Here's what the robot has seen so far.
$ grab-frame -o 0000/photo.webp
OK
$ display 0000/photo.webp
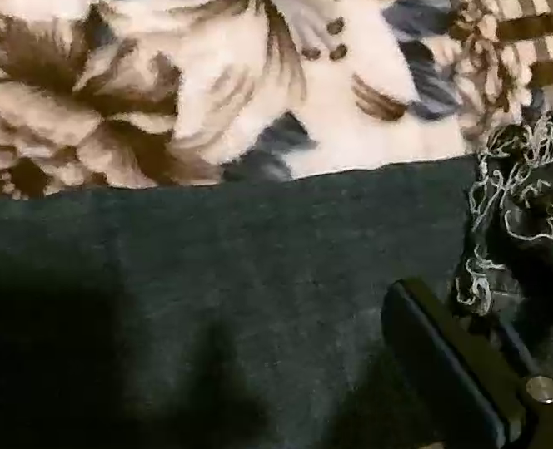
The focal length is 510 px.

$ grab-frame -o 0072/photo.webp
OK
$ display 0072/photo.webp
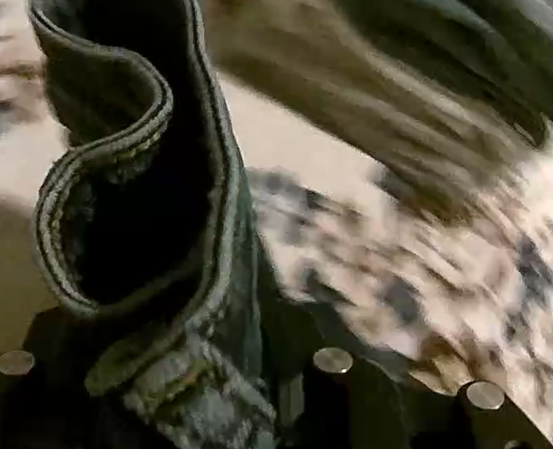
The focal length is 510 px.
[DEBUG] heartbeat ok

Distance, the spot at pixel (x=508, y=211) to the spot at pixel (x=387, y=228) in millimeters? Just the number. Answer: 229
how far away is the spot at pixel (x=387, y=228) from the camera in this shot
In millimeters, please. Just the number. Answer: 477
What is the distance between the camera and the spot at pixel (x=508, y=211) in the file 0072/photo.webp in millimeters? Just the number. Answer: 604
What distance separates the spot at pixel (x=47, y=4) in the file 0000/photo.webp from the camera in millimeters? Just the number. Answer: 206
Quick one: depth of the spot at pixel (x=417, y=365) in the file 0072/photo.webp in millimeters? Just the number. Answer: 430
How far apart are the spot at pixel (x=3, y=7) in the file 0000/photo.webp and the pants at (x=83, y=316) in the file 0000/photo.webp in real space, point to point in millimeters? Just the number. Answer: 150
